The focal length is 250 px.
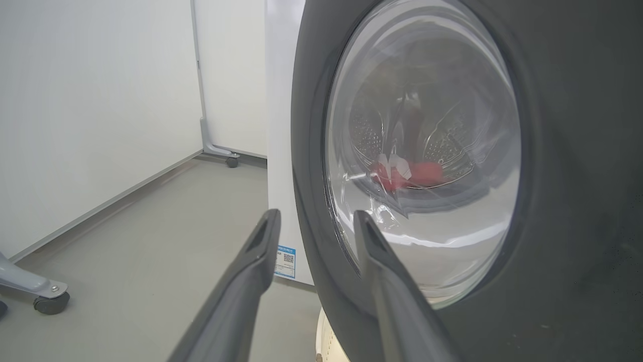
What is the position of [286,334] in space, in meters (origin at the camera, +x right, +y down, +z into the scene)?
(-0.076, 0.341, 0.529)

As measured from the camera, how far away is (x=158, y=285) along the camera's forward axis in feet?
1.921

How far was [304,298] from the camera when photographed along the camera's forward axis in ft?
1.986

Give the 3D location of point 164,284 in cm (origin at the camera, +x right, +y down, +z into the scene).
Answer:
(-38.2, 26.5, 59.0)

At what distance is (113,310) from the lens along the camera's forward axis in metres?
0.518

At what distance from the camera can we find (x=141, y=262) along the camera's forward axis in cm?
63.7

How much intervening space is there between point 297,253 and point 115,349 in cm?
39.4

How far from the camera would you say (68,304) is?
0.512 metres

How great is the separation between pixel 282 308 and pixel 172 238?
39.9 centimetres

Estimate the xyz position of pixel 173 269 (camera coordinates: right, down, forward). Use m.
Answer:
(-0.383, 0.243, 0.630)

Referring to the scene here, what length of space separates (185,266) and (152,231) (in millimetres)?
191

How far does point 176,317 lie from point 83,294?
9.16 inches

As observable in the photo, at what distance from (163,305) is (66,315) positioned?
19.5 centimetres

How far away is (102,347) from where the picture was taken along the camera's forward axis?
1.485ft

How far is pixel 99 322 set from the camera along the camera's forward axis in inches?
19.35

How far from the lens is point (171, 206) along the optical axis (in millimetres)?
840

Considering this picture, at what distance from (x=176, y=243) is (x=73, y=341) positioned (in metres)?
0.293

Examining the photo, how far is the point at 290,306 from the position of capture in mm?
585
